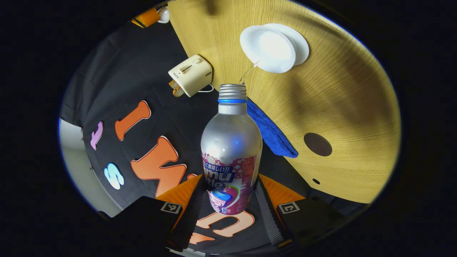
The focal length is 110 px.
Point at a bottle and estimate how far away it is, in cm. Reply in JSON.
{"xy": [230, 143], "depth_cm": 8.7}
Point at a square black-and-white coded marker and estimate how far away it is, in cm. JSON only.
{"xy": [289, 207], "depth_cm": 5.8}
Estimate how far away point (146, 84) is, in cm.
44.6
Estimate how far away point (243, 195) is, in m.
0.106
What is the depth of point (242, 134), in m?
0.090
